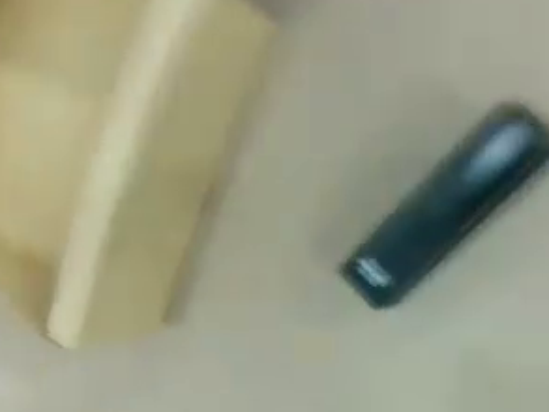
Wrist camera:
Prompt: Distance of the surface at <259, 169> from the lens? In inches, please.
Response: Looks like 14.4 in.

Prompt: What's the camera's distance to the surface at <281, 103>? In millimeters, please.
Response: Estimated at 362 mm.

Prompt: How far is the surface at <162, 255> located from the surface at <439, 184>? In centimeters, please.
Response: Best guess: 15.3 cm.

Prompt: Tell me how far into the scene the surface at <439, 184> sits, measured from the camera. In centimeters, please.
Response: 28.8 cm.

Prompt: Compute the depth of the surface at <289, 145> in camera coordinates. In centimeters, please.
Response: That's 36.0 cm.

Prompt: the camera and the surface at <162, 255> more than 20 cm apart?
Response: yes

